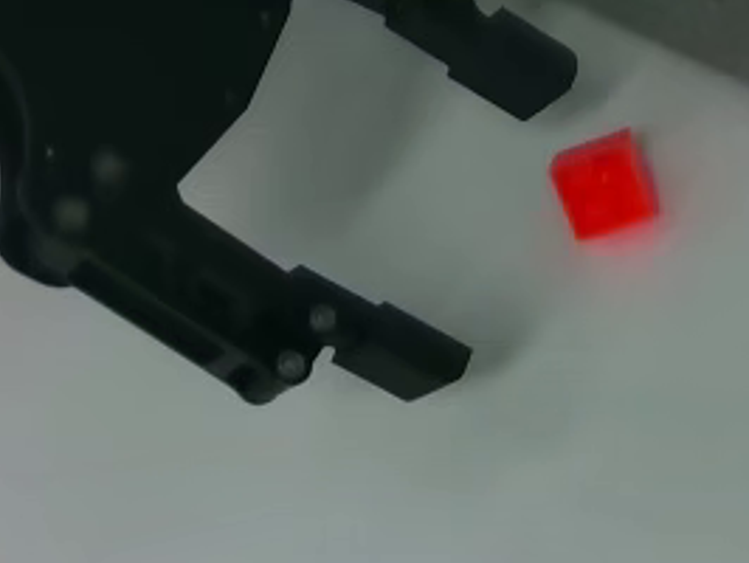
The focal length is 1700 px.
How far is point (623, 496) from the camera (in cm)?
29.7
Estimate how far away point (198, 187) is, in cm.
37.9
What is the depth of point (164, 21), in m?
0.24
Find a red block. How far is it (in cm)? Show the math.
Location: (609, 187)
Opposite edges: (591, 145), (619, 228)
Size in pixels = √((619 − 591)² + (228 − 145)²) = 88 px
Actual size ≈ 1.6 cm
Depth = focal length × actual size ÷ size in pixels = 1700 × 1.6 ÷ 88 = 30.9 cm
